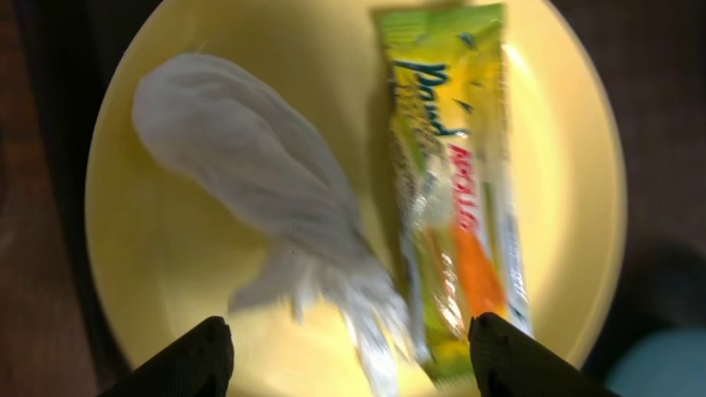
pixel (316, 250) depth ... 0.121 m
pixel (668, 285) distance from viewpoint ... 0.192 m
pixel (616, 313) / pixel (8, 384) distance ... 0.234 m
